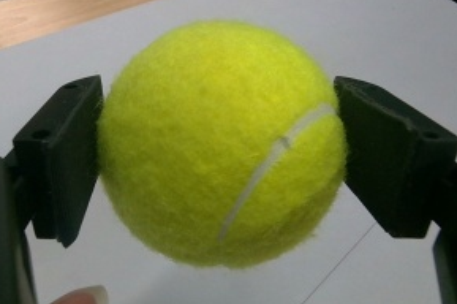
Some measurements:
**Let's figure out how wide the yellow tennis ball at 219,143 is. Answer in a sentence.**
To fit around the yellow tennis ball at 219,143, the fingers should spread 2.7 inches.

